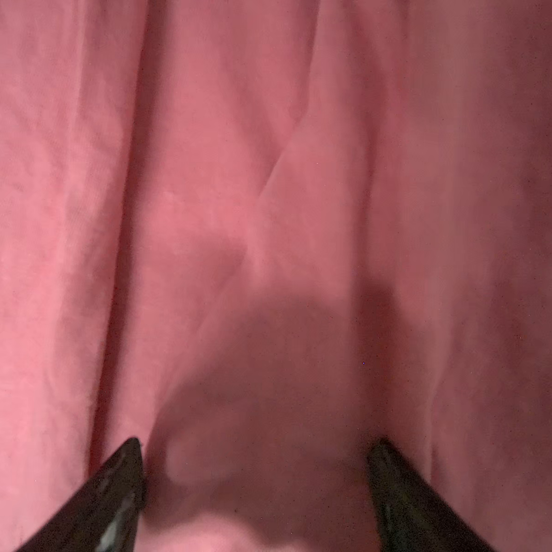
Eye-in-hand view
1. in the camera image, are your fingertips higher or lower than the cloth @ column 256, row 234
Lower
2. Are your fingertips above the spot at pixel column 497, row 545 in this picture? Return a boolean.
True
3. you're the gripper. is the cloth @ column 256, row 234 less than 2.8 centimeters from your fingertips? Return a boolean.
False
